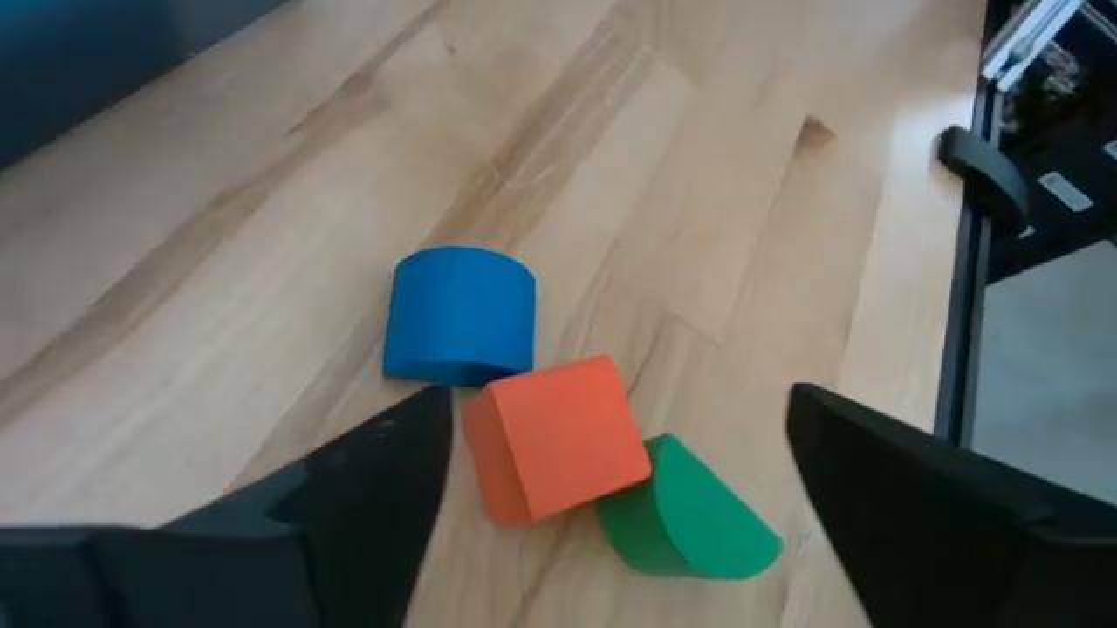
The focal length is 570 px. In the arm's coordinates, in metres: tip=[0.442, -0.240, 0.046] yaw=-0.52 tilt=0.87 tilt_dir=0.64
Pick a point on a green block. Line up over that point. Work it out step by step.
Green block: at (688, 515)
Where the gripper would land: (585, 431)
Gap right in the picture ≈ 0.024 m
Gap up in the picture ≈ -0.016 m
Picture right, in the arm's axes = (cos(yaw), sin(yaw)) = (cos(-0.52), sin(-0.52)) = (0.868, -0.497)
Picture up, in the arm's axes = (-sin(yaw), cos(yaw)) = (0.497, 0.868)
Move = gap right × picture right + gap up × picture up = 0.024 × (0.868, -0.497) + (-0.016) × (0.497, 0.868) = (0.013, -0.026) m
Target = tip + move = (0.442, -0.240) + (0.013, -0.026) = (0.455, -0.266) m
Length of the move = √(0.013² + (-0.026)²) = 0.029 m
Lined up before moving (within 0.02 m)? 0.029 ≥ 0.02, so no
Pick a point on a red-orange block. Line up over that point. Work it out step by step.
Red-orange block: at (554, 438)
Where the gripper would land: (585, 431)
Gap right in the picture ≈ -0.007 m
Gap up in the picture ≈ -0.002 m
Picture right, in the arm's axes = (cos(yaw), sin(yaw)) = (cos(-0.52), sin(-0.52)) = (0.868, -0.497)
Picture up, in the arm's axes = (-sin(yaw), cos(yaw)) = (0.497, 0.868)
Move = gap right × picture right + gap up × picture up = -0.007 × (0.868, -0.497) + (-0.002) × (0.497, 0.868) = (-0.007, 0.002) m
Target = tip + move = (0.442, -0.240) + (-0.007, 0.002) = (0.435, -0.238) m
Length of the move = √((-0.007)² + 0.002²) = 0.007 m
Lined up before moving (within 0.02 m)? 0.007 < 0.02, so yes
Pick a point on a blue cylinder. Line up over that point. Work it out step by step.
Blue cylinder: at (458, 313)
Where the gripper would land: (585, 431)
Gap right in the picture ≈ -0.027 m
Gap up in the picture ≈ 0.027 m
Picture right, in the arm's axes = (cos(yaw), sin(yaw)) = (cos(-0.52), sin(-0.52)) = (0.868, -0.497)
Picture up, in the arm's axes = (-sin(yaw), cos(yaw)) = (0.497, 0.868)
Move = gap right × picture right + gap up × picture up = -0.027 × (0.868, -0.497) + 0.027 × (0.497, 0.868) = (-0.010, 0.037) m
Target = tip + move = (0.442, -0.240) + (-0.010, 0.037) = (0.432, -0.203) m
Length of the move = √((-0.010)² + 0.037²) = 0.038 m
Lined up before moving (within 0.02 m)? 0.038 ≥ 0.02, so no
